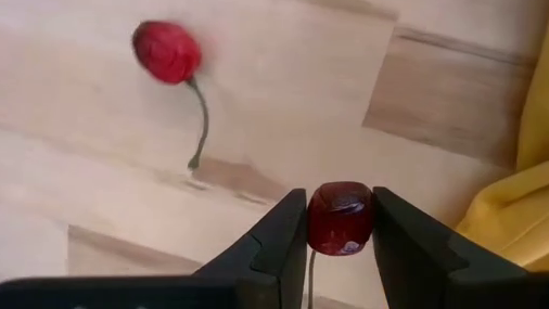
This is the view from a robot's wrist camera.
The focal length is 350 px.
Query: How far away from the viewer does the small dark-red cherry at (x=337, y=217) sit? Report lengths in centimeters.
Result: 9.5 centimeters
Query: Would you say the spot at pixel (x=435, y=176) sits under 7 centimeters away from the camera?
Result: no
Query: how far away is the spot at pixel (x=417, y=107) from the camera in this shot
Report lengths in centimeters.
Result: 12.9 centimeters
